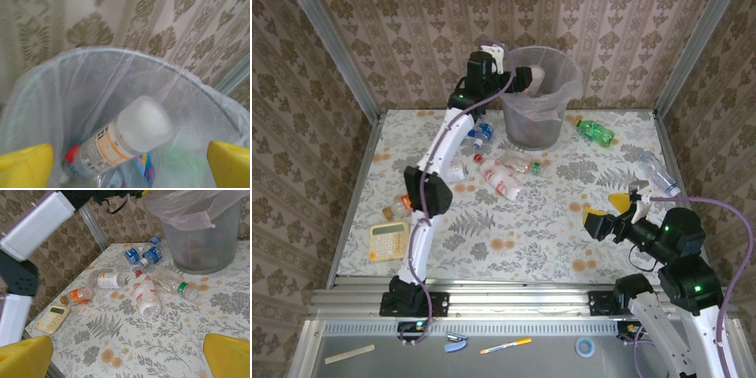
1. What's the camera depth reading for the orange bottle at 77,294? Answer in millimeters.
Looks like 644 millimeters.
2. For the spot at pixel 90,221 and the spot at pixel 238,266, whose distance to the camera is larger?
The spot at pixel 90,221 is further.
3. i need the depth for the spot at pixel 98,287
Answer in millimeters.
It's roughly 717 millimeters from the lens.
